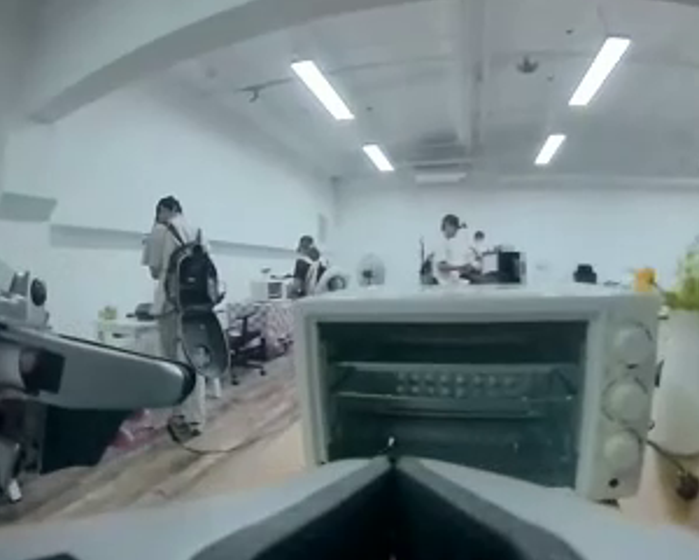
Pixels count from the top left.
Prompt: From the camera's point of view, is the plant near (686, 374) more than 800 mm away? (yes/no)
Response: no

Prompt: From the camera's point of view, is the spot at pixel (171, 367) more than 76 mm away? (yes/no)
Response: yes

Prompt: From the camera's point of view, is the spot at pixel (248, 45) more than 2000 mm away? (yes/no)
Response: yes

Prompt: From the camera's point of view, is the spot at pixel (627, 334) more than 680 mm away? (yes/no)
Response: no

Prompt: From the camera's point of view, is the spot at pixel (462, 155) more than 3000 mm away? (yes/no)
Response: yes

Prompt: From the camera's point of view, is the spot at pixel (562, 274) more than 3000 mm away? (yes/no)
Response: yes

